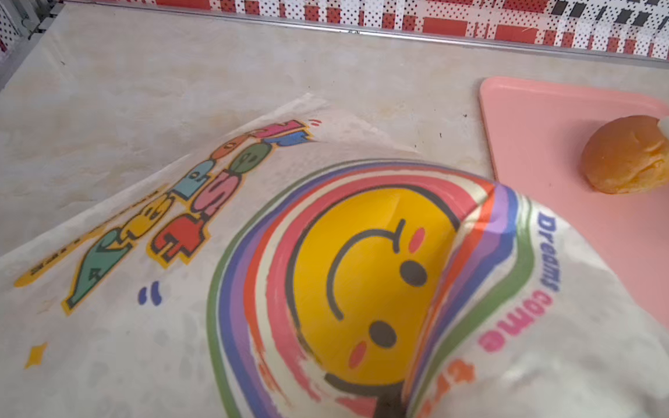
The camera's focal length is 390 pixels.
(1) Could you figure out which of pixel (535, 82) and the round brown bun near (629, 155) is farther away?
Solution: When pixel (535, 82) and the round brown bun near (629, 155) are compared by camera distance, the farther is pixel (535, 82).
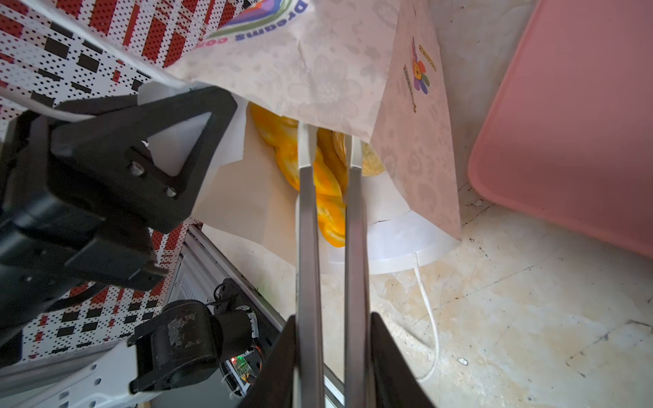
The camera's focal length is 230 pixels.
(2) Could you figure out which of pixel (271, 56) and pixel (87, 91) is farther away?
Solution: When pixel (271, 56) and pixel (87, 91) are compared by camera distance, the farther is pixel (87, 91).
